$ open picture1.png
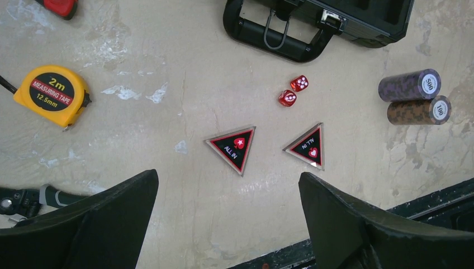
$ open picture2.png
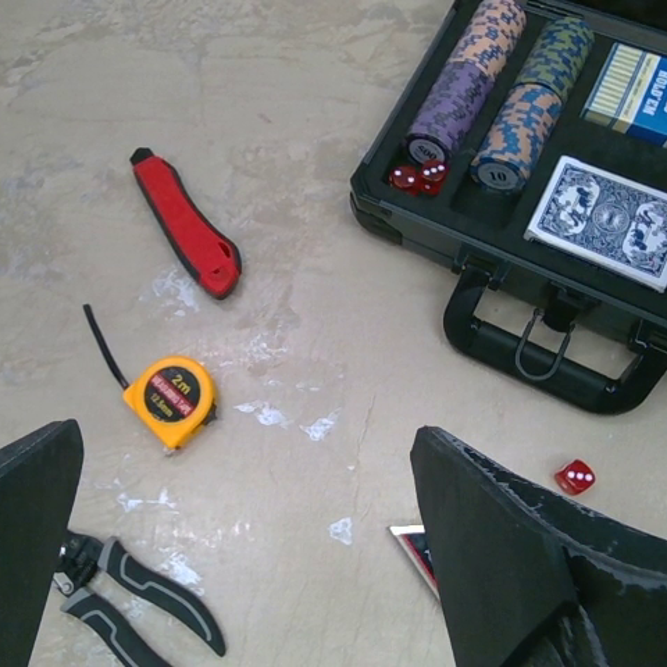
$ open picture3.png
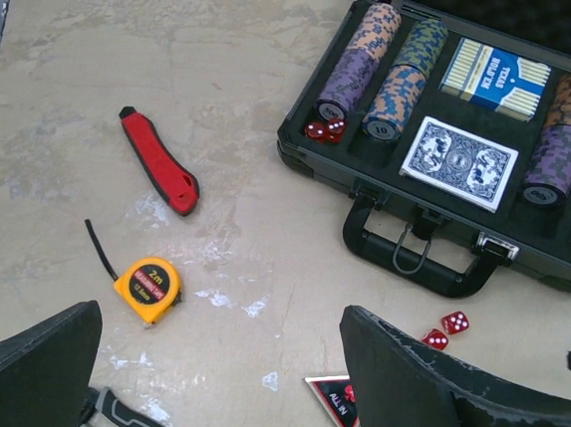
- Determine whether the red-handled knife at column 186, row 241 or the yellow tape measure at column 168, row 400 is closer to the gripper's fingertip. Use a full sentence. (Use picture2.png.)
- Of the two candidates, the red-handled knife at column 186, row 241 and the yellow tape measure at column 168, row 400, the one nearest the TCP is the yellow tape measure.
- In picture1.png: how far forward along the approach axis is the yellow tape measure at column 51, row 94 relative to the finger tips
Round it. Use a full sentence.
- In the gripper's forward direction, the gap from the tips to the yellow tape measure at column 51, row 94 measures 12 centimeters.
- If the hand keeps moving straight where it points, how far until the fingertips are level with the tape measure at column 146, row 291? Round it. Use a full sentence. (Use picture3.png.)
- The approach depth from the fingertips to the tape measure at column 146, row 291 is about 16 centimeters.
